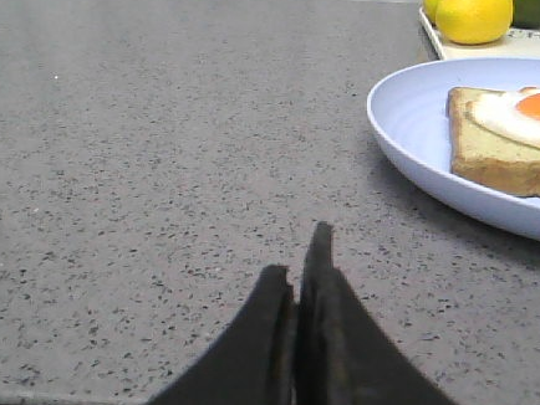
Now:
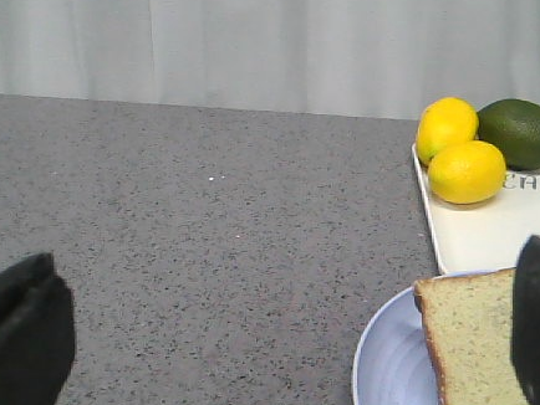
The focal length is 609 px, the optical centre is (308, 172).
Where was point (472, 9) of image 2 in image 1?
out of view
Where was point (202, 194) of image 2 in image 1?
[211, 39]
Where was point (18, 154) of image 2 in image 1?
[26, 17]
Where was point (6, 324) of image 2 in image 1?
on the gripper
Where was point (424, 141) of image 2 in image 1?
out of view
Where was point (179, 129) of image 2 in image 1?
[186, 6]
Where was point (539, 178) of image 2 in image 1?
out of view
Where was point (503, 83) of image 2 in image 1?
out of view
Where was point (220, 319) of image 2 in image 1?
[233, 105]
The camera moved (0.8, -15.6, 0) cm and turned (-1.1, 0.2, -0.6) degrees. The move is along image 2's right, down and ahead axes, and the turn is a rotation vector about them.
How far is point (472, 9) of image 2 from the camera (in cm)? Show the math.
In image 1: out of view, so can't triangulate
Estimated depth ≈ 68.4 cm
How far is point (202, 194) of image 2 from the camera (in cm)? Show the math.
In image 1: (211, 39)
Lens distortion: small
Without the rotation = (211, 39) rotated by (1.1, -0.2, 0.6) degrees = (210, 26)
Disparity in y = 26 − 194 = -168 px
Pixels from centre = 26 − 172 = -146 px
Depth = (focal length × move down − pixels from centre × move ahead) / disparity = (609 × (-15.6) − (-146) × 0) / (-168) = (-9500.4 − 0) / (-168) = -9500.4 / (-168) = 56.5 cm
